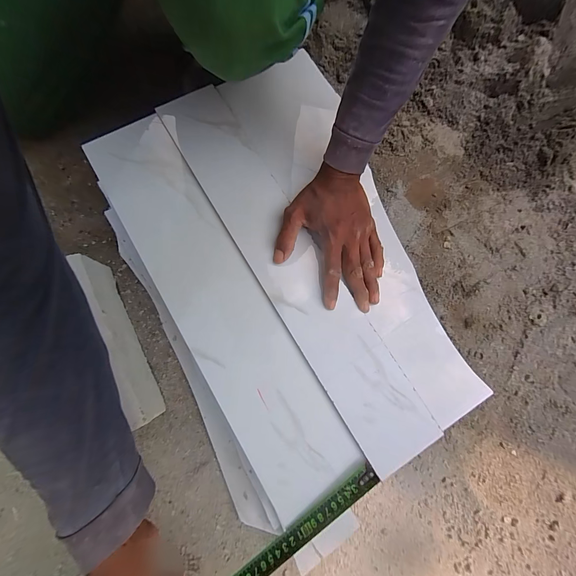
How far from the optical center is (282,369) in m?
0.361

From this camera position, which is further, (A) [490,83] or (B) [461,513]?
(A) [490,83]

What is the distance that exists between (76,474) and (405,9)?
50.1cm

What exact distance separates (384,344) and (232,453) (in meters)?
0.271

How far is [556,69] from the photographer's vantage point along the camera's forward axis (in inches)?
21.78

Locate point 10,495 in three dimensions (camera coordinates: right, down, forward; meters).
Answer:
(-0.411, 0.308, 0.404)

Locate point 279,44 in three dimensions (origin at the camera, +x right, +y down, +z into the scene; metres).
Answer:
(-0.008, -0.206, 0.237)

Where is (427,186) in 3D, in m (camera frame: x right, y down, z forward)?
(0.260, -0.190, 0.535)

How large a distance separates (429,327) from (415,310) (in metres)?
0.030

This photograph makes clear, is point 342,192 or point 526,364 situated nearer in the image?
point 342,192

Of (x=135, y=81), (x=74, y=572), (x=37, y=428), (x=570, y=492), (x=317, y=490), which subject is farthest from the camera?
(x=135, y=81)

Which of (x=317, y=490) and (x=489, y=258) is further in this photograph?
(x=489, y=258)

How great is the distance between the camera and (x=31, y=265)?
187 millimetres

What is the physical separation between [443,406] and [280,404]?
0.689 ft

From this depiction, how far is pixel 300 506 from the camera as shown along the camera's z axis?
33.4cm

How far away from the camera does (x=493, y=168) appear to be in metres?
0.544

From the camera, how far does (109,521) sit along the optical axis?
0.251m

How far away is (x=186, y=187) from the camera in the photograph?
1.340 feet

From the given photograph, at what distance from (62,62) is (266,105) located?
0.310 metres

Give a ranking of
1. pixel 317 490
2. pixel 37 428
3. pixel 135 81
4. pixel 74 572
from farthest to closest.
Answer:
pixel 135 81 > pixel 74 572 > pixel 317 490 > pixel 37 428

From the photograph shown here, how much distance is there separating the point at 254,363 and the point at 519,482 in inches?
17.78

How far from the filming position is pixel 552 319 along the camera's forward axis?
0.481 meters

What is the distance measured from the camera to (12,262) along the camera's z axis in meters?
0.175
